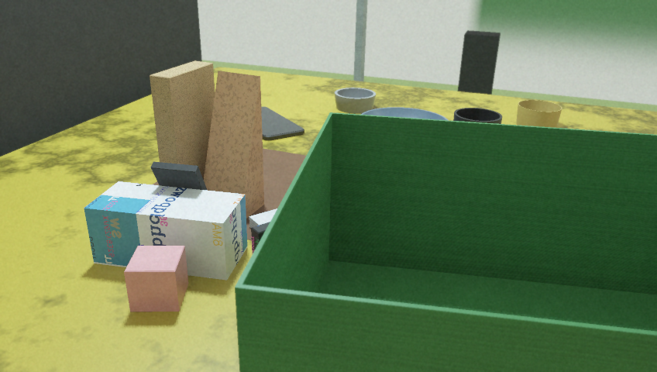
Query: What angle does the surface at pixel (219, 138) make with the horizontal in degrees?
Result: About 70 deg
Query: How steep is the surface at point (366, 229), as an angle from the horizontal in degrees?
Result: About 90 deg
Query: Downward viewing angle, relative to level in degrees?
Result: About 25 deg
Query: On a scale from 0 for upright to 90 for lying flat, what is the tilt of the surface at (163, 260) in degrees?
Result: About 90 deg
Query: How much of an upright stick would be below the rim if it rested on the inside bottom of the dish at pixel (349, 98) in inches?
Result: About 1 inch
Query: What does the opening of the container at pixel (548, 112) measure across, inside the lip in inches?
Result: About 3 inches
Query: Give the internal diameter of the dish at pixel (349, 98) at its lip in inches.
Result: About 3 inches
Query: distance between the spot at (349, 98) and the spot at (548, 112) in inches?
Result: About 13 inches
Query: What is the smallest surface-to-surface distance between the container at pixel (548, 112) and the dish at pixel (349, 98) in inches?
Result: About 10 inches
